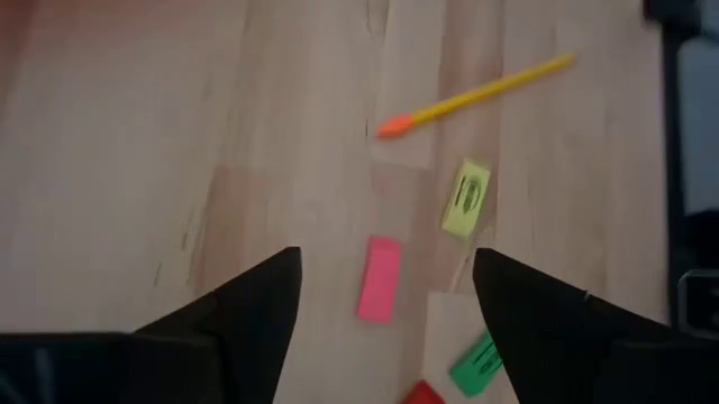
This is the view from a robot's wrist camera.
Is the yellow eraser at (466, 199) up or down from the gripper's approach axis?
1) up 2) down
2) down
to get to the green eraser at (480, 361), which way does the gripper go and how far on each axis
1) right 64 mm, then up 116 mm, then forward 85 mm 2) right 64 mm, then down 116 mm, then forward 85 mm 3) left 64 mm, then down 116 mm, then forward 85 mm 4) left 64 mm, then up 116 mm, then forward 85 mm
2) right 64 mm, then down 116 mm, then forward 85 mm
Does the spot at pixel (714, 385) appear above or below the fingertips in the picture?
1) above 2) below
2) below
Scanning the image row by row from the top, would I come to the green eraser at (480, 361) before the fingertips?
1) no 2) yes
1) no
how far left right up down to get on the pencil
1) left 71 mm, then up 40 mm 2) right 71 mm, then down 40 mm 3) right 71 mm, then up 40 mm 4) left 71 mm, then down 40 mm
3) right 71 mm, then up 40 mm
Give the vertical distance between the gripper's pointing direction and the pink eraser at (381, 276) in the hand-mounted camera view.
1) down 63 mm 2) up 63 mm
1) down 63 mm
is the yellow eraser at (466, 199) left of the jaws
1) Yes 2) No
2) No
